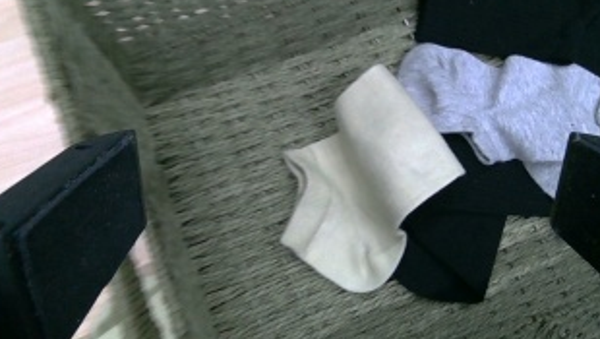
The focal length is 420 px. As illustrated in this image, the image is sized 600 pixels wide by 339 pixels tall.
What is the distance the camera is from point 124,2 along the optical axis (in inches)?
8.61

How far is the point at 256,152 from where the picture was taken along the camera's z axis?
0.265m

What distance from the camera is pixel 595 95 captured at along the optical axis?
26.7 cm

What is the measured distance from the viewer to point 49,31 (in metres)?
0.159

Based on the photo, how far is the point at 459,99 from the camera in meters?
0.250

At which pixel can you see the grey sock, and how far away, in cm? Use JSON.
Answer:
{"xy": [517, 107], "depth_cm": 25.6}

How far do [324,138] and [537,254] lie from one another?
0.153 meters

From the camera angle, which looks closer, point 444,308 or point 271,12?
point 444,308

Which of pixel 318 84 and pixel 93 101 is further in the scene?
pixel 318 84

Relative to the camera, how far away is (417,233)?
0.251 m

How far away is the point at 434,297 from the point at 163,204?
16.4 centimetres

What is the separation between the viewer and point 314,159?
0.858ft

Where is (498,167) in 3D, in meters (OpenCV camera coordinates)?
(0.122, -0.001, 0.253)

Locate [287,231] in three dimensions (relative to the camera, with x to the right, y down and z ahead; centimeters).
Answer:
(-0.7, 3.6, 24.7)

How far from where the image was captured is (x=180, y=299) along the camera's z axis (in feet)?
0.650

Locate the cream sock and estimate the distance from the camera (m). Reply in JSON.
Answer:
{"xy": [370, 181], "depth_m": 0.229}

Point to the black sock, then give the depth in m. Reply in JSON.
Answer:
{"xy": [531, 20], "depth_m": 0.272}

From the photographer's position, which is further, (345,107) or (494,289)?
(494,289)

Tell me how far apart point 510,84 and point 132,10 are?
0.754 feet

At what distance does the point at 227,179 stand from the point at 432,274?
0.137 m
